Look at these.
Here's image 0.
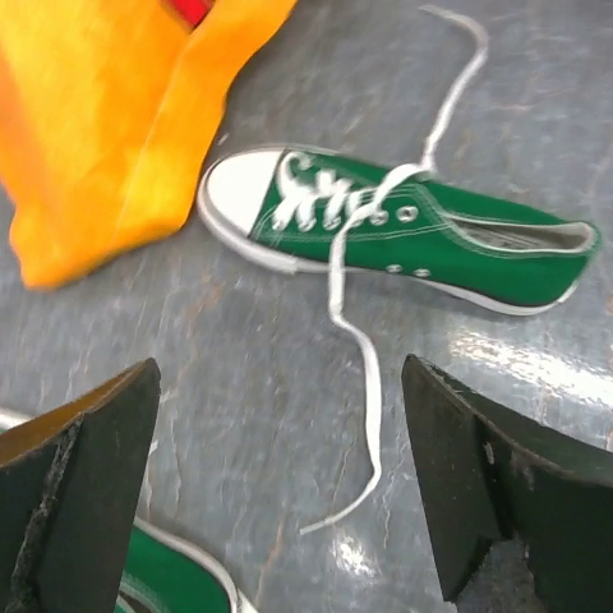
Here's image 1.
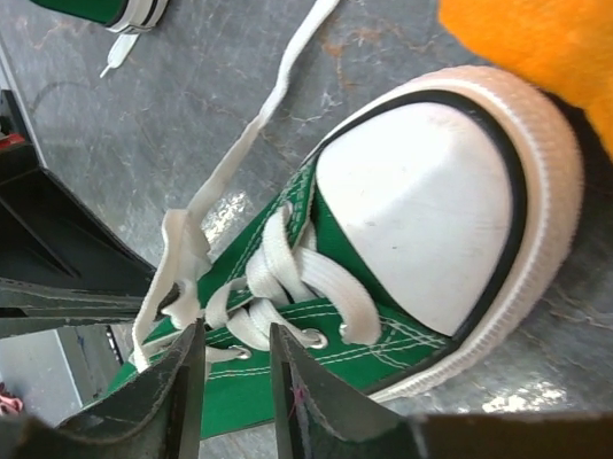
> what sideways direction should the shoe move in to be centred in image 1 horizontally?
Left.
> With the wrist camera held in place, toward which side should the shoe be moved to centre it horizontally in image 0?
Right.
